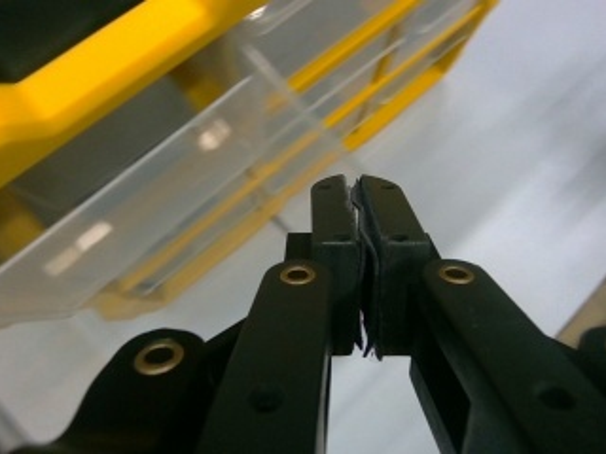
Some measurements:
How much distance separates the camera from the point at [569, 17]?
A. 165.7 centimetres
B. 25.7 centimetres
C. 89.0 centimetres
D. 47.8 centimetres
D
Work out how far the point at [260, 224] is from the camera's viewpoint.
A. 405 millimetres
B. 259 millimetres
A
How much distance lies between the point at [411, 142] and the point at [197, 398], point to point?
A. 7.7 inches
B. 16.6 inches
B
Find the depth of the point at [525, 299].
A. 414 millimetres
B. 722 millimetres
A
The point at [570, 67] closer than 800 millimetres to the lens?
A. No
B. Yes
B
